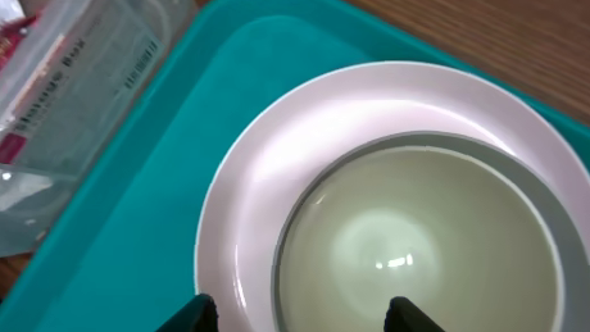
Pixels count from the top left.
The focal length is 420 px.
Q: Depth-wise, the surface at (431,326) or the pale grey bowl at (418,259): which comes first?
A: the surface at (431,326)
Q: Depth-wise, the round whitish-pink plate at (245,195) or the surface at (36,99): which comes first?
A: the surface at (36,99)
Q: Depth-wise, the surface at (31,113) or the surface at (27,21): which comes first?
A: the surface at (31,113)
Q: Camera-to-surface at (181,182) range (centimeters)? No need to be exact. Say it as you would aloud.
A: twenty-three centimetres
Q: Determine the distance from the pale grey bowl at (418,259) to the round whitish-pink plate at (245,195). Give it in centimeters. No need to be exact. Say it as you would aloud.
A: nine centimetres
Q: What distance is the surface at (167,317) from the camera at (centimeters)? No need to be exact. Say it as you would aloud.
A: twenty-one centimetres
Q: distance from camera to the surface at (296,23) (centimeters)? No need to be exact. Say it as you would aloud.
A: twenty-three centimetres
